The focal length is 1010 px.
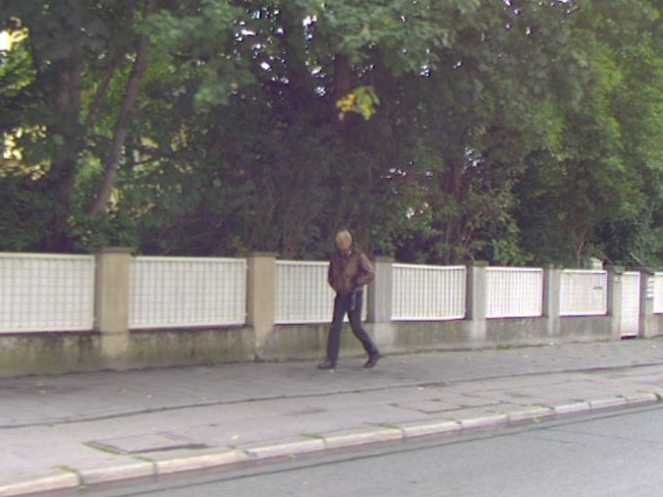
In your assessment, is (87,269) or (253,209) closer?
(87,269)

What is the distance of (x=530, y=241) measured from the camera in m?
21.0

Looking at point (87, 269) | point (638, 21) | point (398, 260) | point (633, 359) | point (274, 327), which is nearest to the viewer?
point (87, 269)

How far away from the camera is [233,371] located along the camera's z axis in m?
12.9

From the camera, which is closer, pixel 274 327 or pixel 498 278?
pixel 274 327

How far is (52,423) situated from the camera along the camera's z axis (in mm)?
8784

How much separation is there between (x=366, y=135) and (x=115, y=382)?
6.31 m

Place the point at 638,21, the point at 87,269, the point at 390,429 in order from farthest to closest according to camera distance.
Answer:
the point at 638,21, the point at 87,269, the point at 390,429

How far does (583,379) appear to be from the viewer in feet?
50.7

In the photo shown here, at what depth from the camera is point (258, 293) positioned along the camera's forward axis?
1446 centimetres

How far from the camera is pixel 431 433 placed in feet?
34.5

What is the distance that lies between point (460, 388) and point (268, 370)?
2438 millimetres

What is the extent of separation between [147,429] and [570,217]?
1542 cm

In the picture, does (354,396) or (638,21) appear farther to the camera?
(638,21)

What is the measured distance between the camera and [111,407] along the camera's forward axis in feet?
31.5

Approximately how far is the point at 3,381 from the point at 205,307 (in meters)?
3.72

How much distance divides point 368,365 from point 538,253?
23.5ft

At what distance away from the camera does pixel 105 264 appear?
12.3m

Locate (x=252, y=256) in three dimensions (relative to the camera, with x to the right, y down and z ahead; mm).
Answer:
(-1149, 109, 14464)

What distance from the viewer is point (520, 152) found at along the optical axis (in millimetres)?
19711

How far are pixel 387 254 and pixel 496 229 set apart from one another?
499 cm

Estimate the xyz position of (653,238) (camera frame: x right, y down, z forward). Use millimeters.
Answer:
(7334, -211, 25896)

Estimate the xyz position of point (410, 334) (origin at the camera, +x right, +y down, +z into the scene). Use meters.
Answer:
(1.22, 1.37, 17.23)
